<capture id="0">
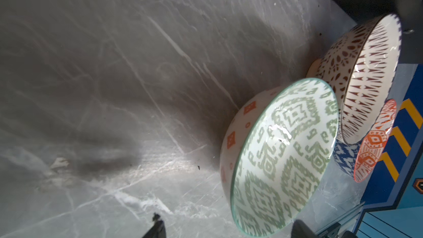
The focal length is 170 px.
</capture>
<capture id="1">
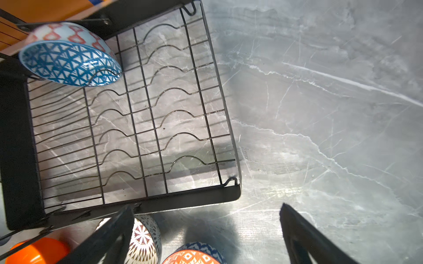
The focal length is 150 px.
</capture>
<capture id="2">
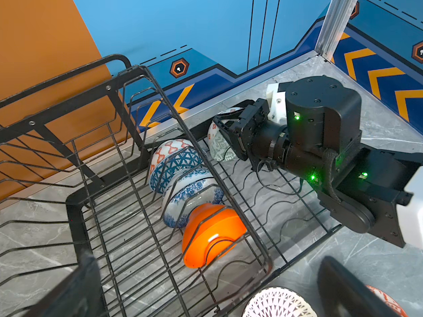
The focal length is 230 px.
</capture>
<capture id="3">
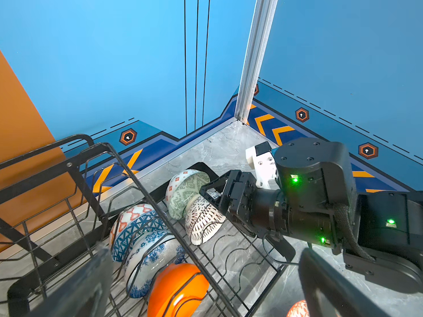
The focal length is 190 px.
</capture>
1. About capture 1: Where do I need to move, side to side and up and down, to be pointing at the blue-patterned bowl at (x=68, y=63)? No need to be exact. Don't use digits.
left by two hundred twenty-eight millimetres and up by sixty-five millimetres
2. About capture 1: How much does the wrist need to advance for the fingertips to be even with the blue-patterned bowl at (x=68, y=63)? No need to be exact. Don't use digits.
two hundred eight millimetres
